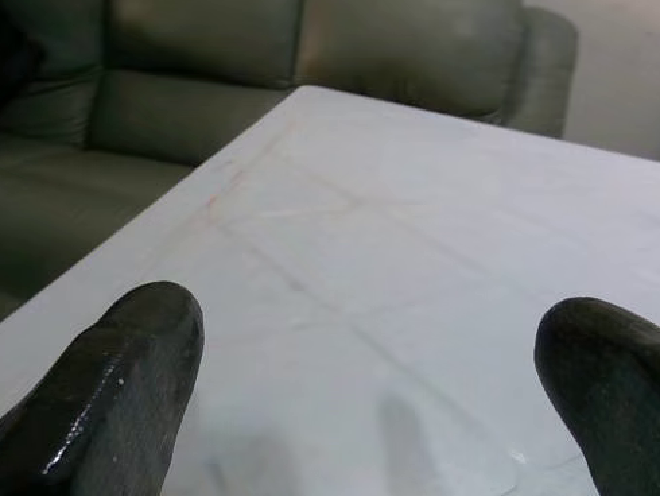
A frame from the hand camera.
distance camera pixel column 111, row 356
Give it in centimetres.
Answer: 7.0 cm.
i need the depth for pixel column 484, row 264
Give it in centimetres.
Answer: 32.9 cm.
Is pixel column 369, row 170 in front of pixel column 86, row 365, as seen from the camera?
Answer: No.
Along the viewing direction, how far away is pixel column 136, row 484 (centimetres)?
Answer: 7.1 cm.
